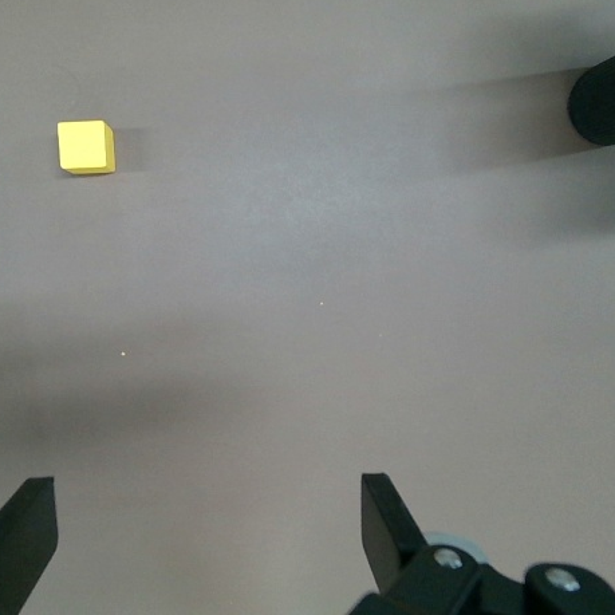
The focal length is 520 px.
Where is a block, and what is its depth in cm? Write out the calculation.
Location: (86, 148)
Opposite edges: (58, 149), (114, 146)
Size in pixels = √((114 - 58)² + (149 - 146)²) = 56 px
True size ≈ 5.9 cm
Distance from the camera = focal length · true size / size in pixels = 520 · 5.9 / 56 = 54.8 cm
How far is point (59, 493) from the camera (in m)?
0.635
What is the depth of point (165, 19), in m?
0.587
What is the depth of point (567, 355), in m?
0.635
